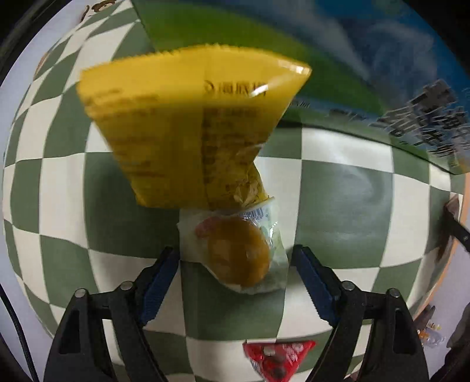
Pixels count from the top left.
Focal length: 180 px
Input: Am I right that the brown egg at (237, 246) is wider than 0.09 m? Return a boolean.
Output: False
